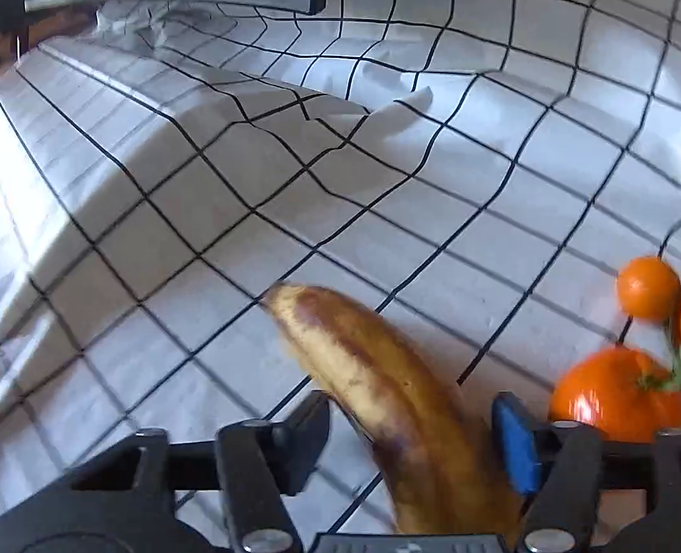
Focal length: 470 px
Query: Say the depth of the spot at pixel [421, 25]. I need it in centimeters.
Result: 29.1 cm
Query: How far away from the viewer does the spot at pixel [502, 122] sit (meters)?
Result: 0.243 m
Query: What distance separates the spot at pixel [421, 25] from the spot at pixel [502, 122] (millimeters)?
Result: 104 mm
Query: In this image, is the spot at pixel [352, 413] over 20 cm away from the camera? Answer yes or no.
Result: no
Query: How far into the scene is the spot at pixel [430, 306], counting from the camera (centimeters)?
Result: 20.5 cm
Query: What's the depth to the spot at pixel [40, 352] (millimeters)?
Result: 201 mm
